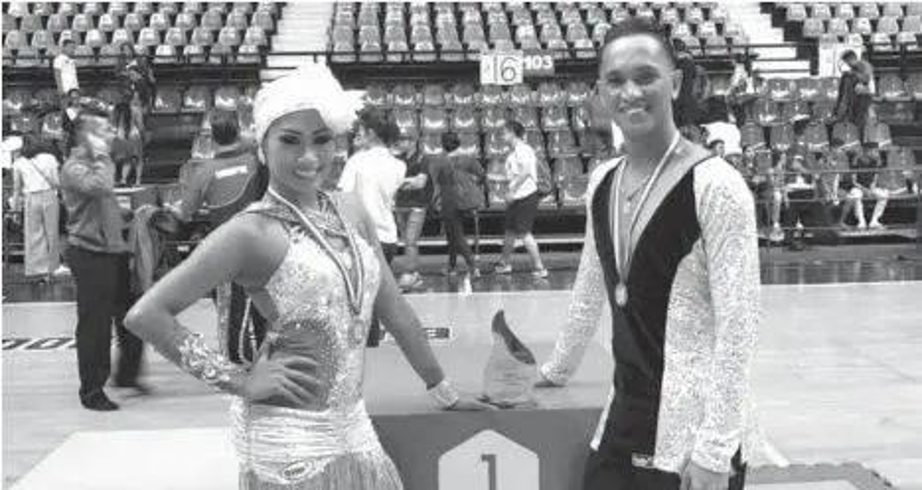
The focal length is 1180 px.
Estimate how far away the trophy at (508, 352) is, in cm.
269.4
